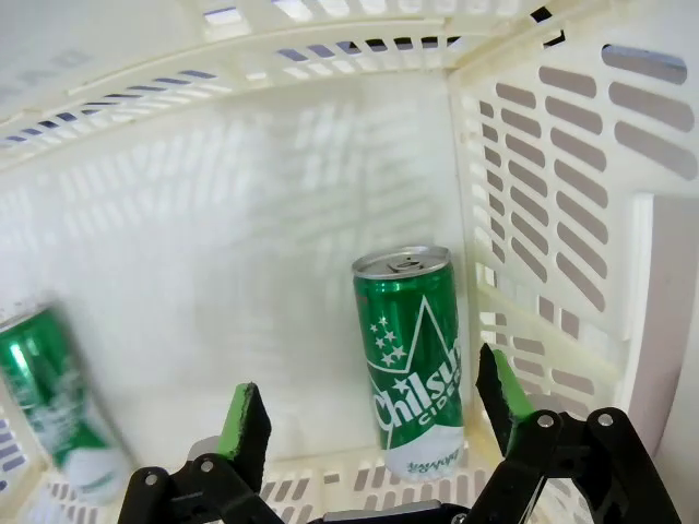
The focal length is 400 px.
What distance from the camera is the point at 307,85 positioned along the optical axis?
0.648 ft

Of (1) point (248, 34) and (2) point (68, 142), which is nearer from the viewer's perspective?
(1) point (248, 34)

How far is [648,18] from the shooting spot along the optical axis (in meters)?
0.062

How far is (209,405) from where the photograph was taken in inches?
9.34

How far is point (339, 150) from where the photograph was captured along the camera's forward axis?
0.682ft

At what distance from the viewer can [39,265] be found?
0.675 ft

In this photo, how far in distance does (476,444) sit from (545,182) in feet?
0.582

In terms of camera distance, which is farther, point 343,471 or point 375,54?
point 343,471

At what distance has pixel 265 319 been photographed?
22.7 cm

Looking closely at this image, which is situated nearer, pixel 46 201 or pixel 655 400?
pixel 46 201

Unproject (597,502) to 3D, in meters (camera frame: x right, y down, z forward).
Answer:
(0.068, 0.064, 0.079)

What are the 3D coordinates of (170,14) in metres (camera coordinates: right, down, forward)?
(-0.046, -0.065, 0.080)

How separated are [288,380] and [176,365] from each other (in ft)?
0.238

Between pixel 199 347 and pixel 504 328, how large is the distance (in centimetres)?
17.6

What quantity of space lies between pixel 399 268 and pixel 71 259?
200 mm

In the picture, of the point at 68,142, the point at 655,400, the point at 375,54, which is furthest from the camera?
the point at 655,400

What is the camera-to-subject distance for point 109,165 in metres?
0.197

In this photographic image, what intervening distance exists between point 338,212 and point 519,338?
4.57 inches

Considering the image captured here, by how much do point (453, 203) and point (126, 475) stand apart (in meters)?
0.294

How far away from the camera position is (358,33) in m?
0.126

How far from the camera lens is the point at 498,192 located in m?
0.180

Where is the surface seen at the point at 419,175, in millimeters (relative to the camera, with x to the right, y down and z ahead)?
(39, -52, 214)

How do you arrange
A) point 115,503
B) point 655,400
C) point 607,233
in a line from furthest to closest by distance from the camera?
point 655,400 > point 115,503 > point 607,233
